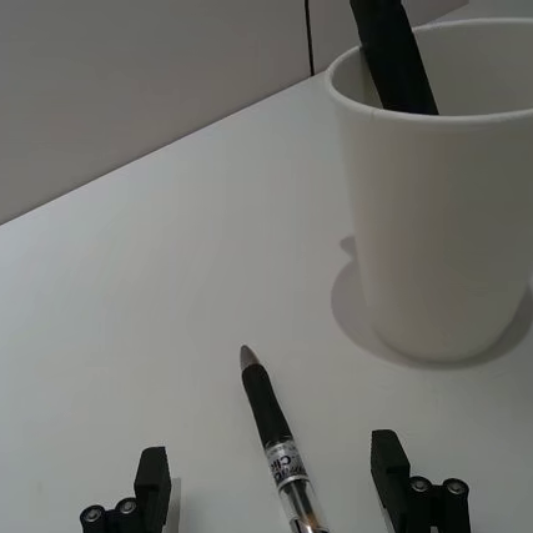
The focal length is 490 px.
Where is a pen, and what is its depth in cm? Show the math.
Position in the image: (302, 511)
Edges: (268, 458), (296, 448)
Size in the image = √((296 − 268)² + (458 − 448)²) = 30 px
Real size ≈ 1.1 cm
Distance from the camera = focal length × real size / size in the image = 490 × 1.1 / 30 = 18.0 cm
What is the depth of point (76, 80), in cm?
35.4
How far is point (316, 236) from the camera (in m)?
0.30
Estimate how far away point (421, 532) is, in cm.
14.3
